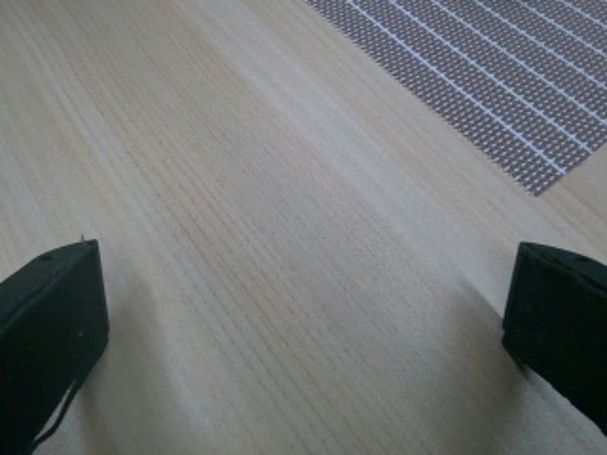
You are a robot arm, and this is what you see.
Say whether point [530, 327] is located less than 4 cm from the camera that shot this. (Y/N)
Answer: N
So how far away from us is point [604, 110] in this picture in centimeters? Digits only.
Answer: 13.4
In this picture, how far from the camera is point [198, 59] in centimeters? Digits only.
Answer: 13.4
